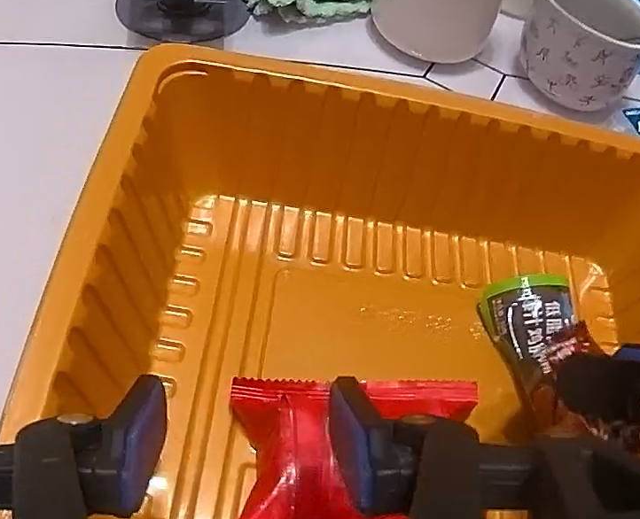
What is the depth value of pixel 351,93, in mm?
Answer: Its depth is about 282 millimeters.
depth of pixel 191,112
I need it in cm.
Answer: About 28.5 centimeters from the camera.
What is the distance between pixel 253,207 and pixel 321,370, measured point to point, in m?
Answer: Best guess: 0.089 meters.
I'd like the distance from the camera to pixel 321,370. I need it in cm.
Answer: Close to 27.3 centimeters.
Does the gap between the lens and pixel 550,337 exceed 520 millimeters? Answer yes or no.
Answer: no
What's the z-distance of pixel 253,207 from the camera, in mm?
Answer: Its depth is about 316 millimeters.
